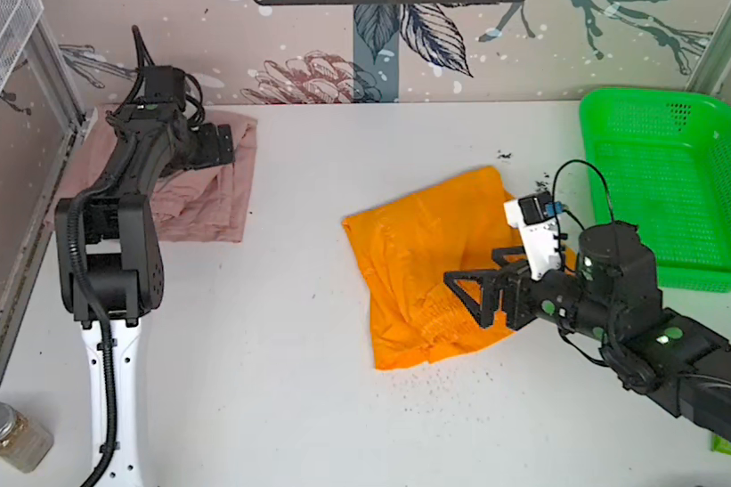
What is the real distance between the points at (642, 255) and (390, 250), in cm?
42.4
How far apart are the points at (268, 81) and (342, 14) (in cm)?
20.4
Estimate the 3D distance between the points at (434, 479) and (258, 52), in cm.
75.0
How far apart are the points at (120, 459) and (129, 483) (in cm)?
2.8
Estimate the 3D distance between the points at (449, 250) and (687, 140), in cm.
50.3
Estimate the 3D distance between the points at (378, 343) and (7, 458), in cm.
48.4
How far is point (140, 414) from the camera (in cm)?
67.8
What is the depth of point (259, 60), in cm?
119.3
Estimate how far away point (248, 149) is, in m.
1.153
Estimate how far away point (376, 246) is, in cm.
98.8
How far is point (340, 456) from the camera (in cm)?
83.6
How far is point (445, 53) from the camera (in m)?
1.195
